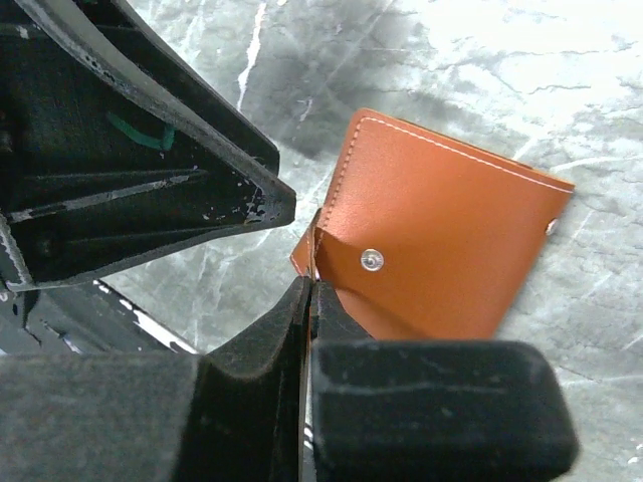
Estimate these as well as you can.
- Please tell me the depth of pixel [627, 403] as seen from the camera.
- Around 14.7 cm.
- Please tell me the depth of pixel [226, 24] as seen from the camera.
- Around 18.4 cm.
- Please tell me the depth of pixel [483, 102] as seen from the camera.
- Around 14.6 cm.
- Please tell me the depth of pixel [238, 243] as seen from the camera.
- Around 20.9 cm.
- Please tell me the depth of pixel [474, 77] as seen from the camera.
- Around 14.6 cm.
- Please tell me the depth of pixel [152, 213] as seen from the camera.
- Around 12.1 cm.
